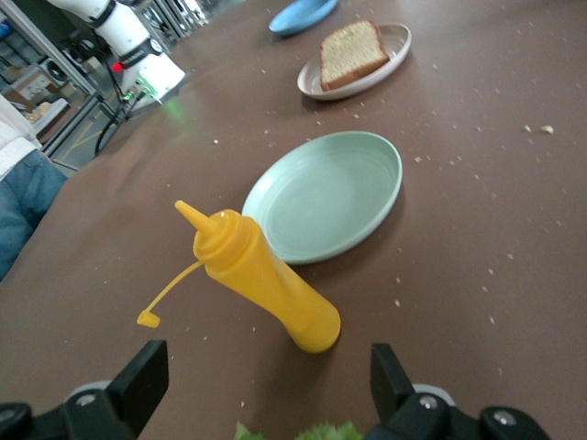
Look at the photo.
[request] Find the depth of the surface at x=531, y=208. In meters, please. A rough figure will do.
[reply] About 0.30 m
[request] The surface at x=380, y=165 vs the surface at x=559, y=223: is the first one nearer the camera?
[reply] No
[request] distance camera the surface at x=492, y=25
In meters, please. A rough figure will do.
[reply] About 0.51 m
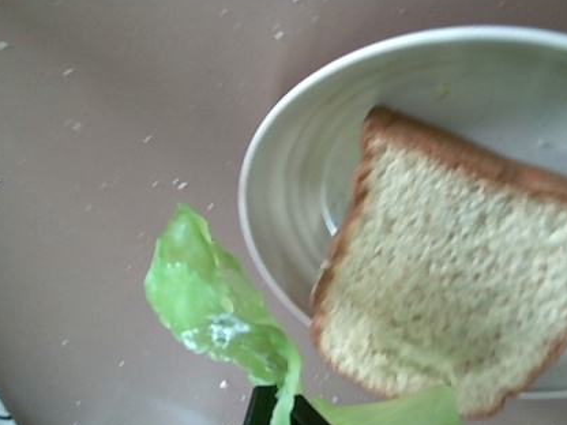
[request] Find the depth of the surface at x=92, y=424. In meters, please. A rough figure will do.
[reply] About 0.65 m
[request] The surface at x=225, y=218 vs the surface at x=164, y=42: is the first one nearer the camera?
[reply] No
[request] distance camera the surface at x=536, y=18
In meters, please. A rough figure will do.
[reply] About 0.16 m
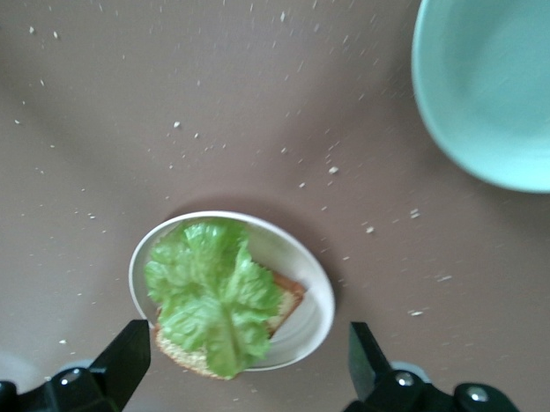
[request] Find the depth of the surface at x=202, y=327. In meters, please. A rough figure will do.
[reply] About 0.31 m
[request] The surface at x=49, y=191 vs the surface at x=326, y=68: is the first one nearer the camera?
[reply] No
[request] distance camera the surface at x=130, y=174
In meters, please. A rough figure will do.
[reply] About 0.30 m
